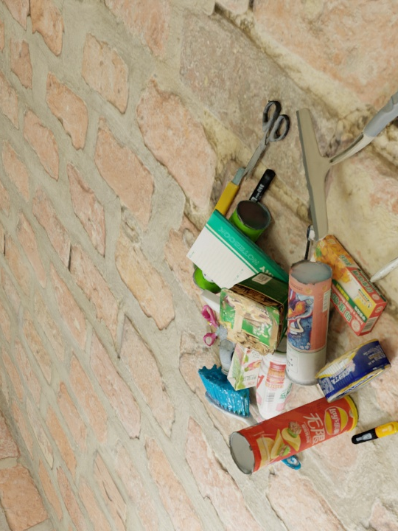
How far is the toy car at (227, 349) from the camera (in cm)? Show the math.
Opposite edges: (221, 324), (225, 374)
Physical size parallel to the image plane ≈ 10.4 cm
Size in the image = √((225 − 221)² + (374 − 324)²) = 50 px
Focal length ≈ 680 px
Distance = focal length × physical size ÷ size in the image = 680 × 10.4 ÷ 50 = 141.4 cm
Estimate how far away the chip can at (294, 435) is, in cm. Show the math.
Opposite edges: (232, 457), (355, 404)
Physical size parallel to the image plane ≈ 21.8 cm
Size in the image = √((355 − 232)² + (457 − 404)²) = 134 px
Distance = focal length × physical size ÷ size in the image = 680 × 21.8 ÷ 134 = 110.6 cm
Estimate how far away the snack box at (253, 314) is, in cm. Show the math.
Opposite edges: (260, 272), (261, 354)
Physical size parallel to the image plane ≈ 14.4 cm
Size in the image = √((261 − 260)² + (354 − 272)²) = 82 px
Distance = focal length × physical size ÷ size in the image = 680 × 14.4 ÷ 82 = 119.4 cm
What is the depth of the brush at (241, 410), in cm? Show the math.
Opposite edges: (199, 376), (298, 457)
Physical size parallel to the image plane ≈ 26.1 cm
Size in the image = √((298 − 199)² + (457 − 376)²) = 128 px
Distance = focal length × physical size ÷ size in the image = 680 × 26.1 ÷ 128 = 138.7 cm
